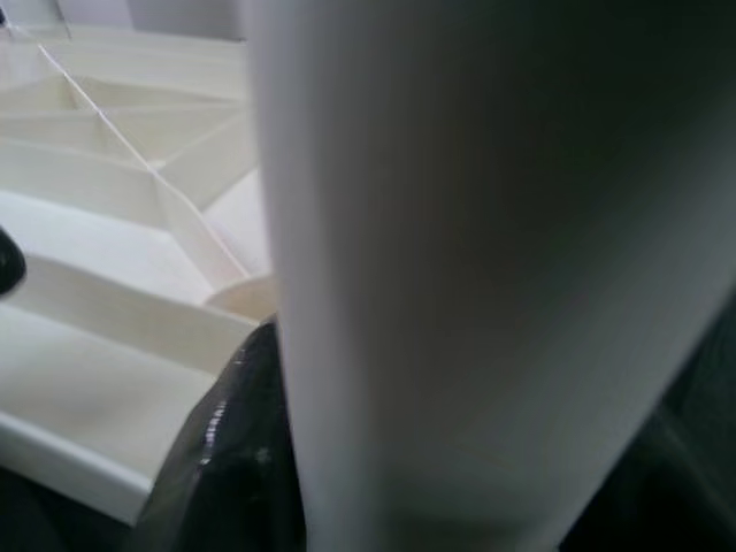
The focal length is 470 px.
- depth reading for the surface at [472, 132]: 44 millimeters.
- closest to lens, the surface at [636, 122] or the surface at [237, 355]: The surface at [636, 122].
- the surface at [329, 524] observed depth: 60 millimeters.
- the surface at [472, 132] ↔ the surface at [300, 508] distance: 50 millimeters.
